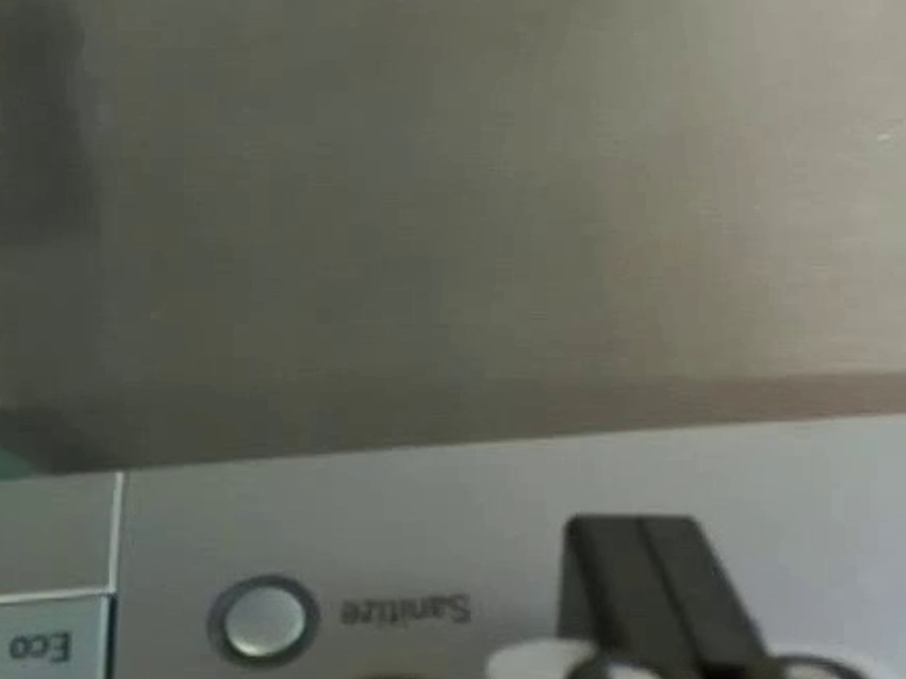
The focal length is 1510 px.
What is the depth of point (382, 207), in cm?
26.7
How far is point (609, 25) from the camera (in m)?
0.30
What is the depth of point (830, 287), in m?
0.24
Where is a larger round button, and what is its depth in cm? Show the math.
Pixel: (261, 613)
Edge pixels: (211, 620), (316, 620)
Apparent size = 316 - 211 = 105 px
Real size ~ 1.3 cm
Distance = focal length * real size / apparent size = 1510 * 1.3 / 105 = 18.7 cm
